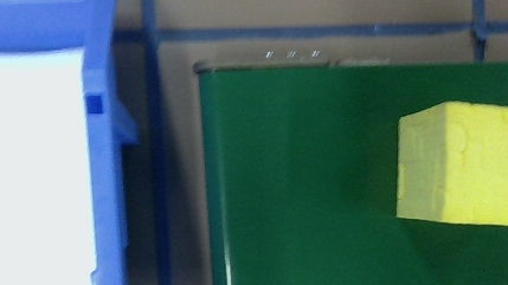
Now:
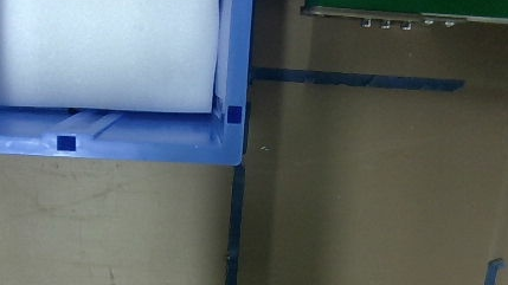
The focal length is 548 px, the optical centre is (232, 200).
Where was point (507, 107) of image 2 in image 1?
out of view
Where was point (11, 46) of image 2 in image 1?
out of view
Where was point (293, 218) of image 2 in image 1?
out of view
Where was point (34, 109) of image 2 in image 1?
out of view
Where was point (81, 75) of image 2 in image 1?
out of view
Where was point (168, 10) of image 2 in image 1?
out of view
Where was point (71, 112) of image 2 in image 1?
out of view
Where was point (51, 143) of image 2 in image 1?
out of view
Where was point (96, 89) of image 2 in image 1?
out of view
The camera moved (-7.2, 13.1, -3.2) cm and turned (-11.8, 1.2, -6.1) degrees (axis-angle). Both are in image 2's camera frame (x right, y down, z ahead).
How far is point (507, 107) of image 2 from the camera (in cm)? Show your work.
In image 1: out of view, so can't triangulate
Depth ≈ 46.5 cm
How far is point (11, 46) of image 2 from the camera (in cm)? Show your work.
In image 1: out of view, so can't triangulate
Depth ≈ 40.1 cm
